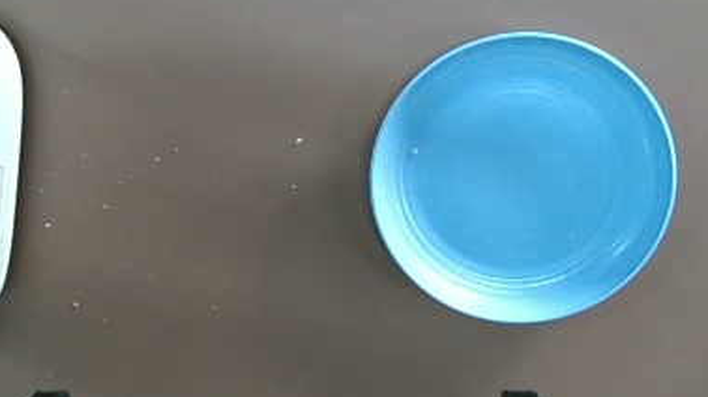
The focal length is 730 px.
Operator: To pick up the blue plate, how wide is it across, in centimeters? A rough figure will do. Answer in JSON.
Robot: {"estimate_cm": 20}
